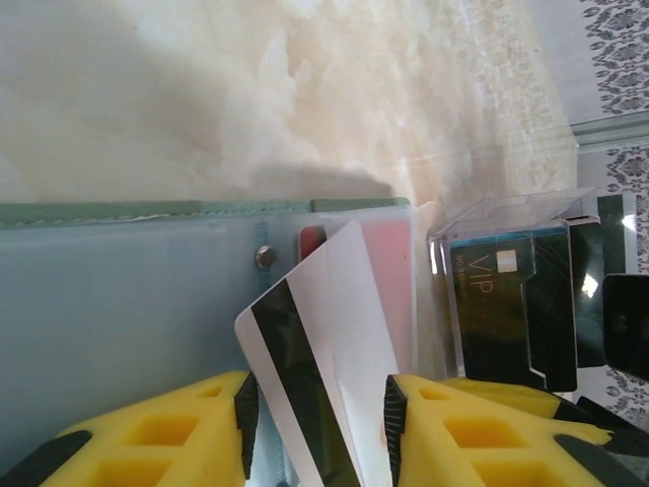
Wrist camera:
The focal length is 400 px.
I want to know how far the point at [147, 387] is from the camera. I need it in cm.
About 9.1 cm.

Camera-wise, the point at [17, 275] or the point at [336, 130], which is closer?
The point at [17, 275].

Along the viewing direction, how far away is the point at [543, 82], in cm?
About 42.6 cm.

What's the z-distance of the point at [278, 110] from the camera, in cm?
About 12.4 cm.

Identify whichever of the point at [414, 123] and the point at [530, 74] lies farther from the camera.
The point at [530, 74].

